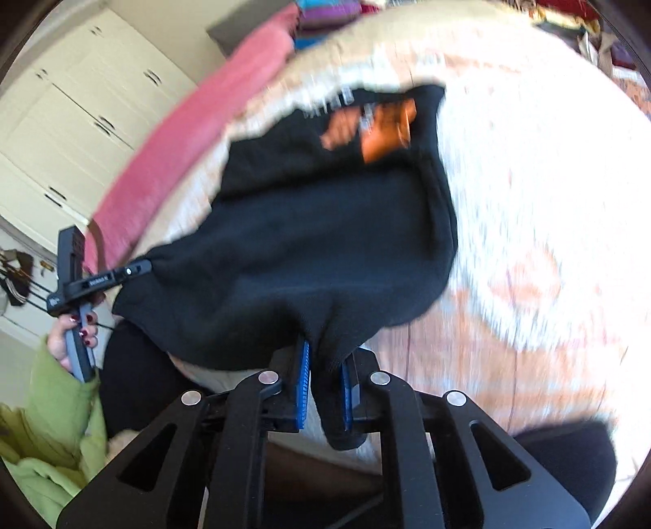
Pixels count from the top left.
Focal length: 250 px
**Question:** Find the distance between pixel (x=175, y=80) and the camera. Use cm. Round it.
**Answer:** 183

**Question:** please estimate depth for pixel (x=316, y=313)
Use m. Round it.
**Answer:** 0.12

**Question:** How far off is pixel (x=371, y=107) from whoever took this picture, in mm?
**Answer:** 299

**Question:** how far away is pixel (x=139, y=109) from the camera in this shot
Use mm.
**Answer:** 1577

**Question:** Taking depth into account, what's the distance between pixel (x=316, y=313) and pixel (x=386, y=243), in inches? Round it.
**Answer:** 5

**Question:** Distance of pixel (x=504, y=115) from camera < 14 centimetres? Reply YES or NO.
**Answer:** NO

